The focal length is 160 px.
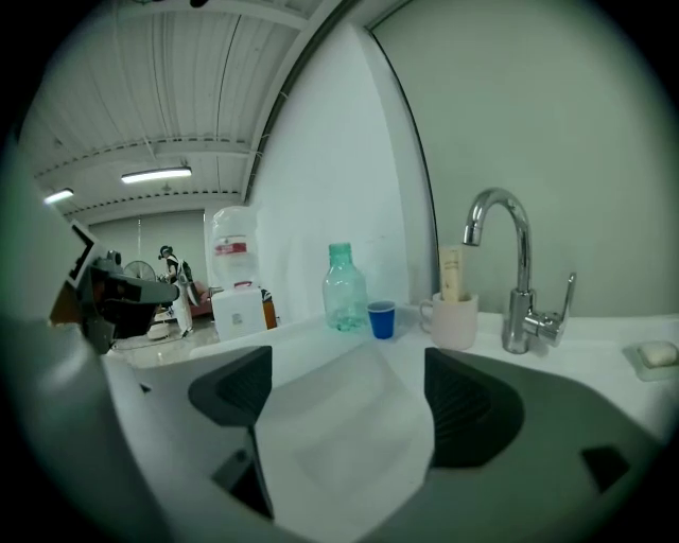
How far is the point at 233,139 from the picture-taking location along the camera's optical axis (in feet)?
5.697

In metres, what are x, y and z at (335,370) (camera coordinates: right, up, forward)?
(-0.013, -0.183, 0.256)

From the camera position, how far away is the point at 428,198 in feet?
1.574

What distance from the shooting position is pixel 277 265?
149.6cm

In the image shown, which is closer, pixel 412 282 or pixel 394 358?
pixel 394 358

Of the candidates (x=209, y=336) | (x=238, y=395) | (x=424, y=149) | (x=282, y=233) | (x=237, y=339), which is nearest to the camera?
(x=238, y=395)

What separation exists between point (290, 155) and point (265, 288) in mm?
1808

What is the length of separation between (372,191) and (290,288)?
3.328 ft

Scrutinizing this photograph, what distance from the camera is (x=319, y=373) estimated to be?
9.79 inches

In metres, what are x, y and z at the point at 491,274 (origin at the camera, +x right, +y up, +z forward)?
(0.411, -0.017, 0.347)

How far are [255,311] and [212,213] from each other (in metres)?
3.699

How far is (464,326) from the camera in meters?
0.234

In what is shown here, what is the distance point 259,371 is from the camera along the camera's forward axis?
0.067 m

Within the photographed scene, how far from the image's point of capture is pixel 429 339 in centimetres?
30.8

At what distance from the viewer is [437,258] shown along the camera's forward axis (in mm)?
480

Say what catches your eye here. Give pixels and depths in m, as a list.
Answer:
- cup (381,319): 0.353 m

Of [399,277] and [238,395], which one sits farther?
[399,277]

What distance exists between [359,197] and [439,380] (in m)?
0.555
